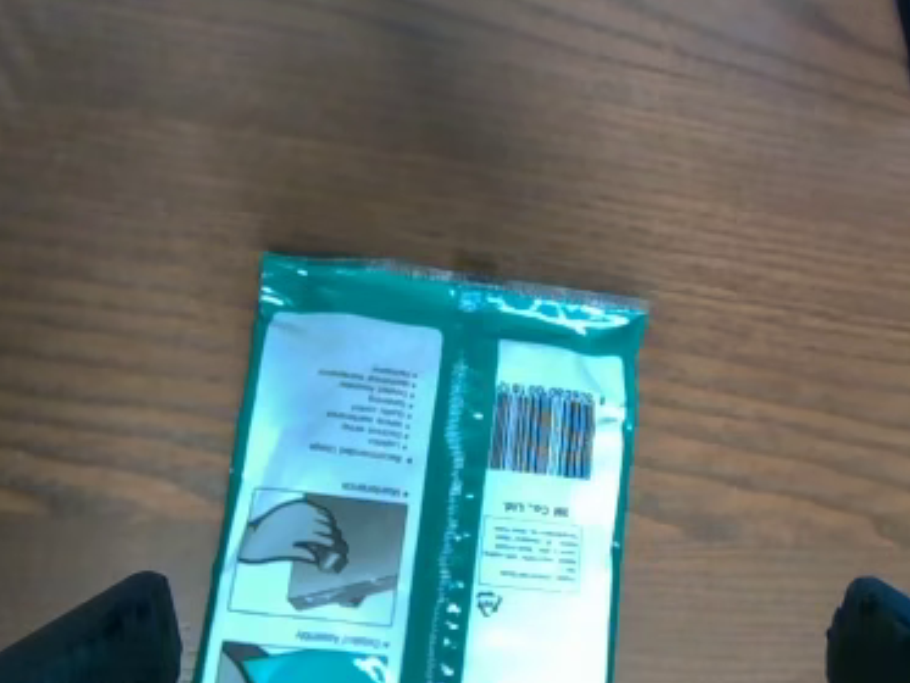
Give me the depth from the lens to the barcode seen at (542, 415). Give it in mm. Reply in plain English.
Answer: Looks like 277 mm.
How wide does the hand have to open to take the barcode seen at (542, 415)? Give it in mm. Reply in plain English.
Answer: 34 mm, roughly.
